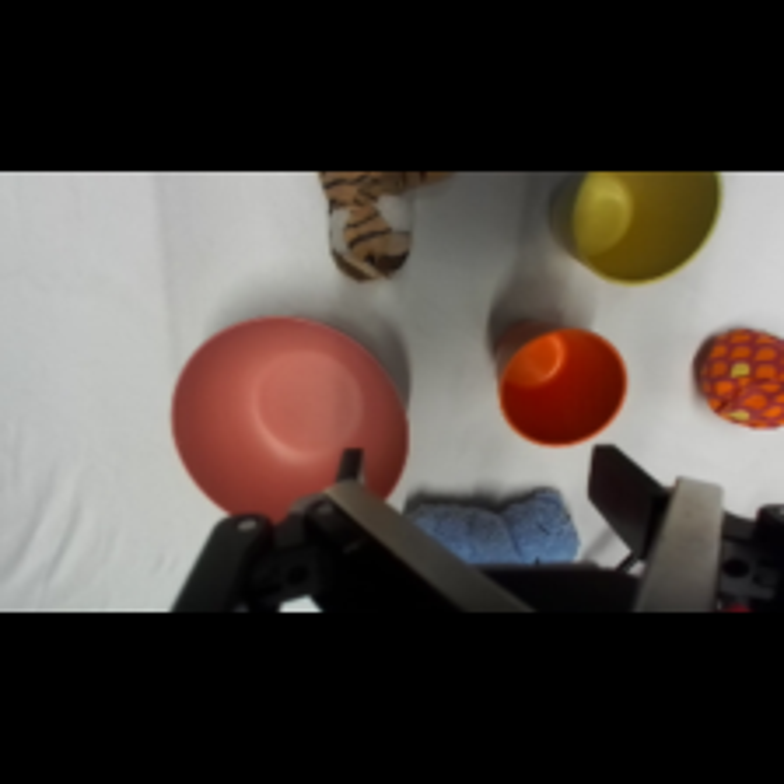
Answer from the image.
Query: Suppose you stand behind the camera facing the same way. Which shoulder, left or right, is the pink bowl located at column 267, row 411 closer to?
(A) right
(B) left
Result: B
Query: Would turning the camera right swing it away from or toward the yellow dish located at column 624, row 225?
(A) toward
(B) away from
Result: A
